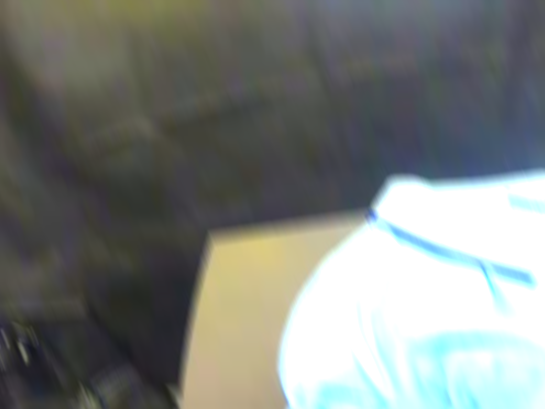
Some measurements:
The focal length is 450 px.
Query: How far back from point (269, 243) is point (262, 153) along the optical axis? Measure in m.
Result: Around 0.468m deeper.
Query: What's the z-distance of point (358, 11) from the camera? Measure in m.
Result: The camera is 0.641m from point (358, 11).
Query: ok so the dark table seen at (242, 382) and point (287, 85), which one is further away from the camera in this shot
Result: My answer is point (287, 85).
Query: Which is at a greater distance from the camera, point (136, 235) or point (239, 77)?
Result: I'd go with point (136, 235).
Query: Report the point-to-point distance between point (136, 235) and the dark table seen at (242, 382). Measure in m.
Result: I'd say 0.656m.
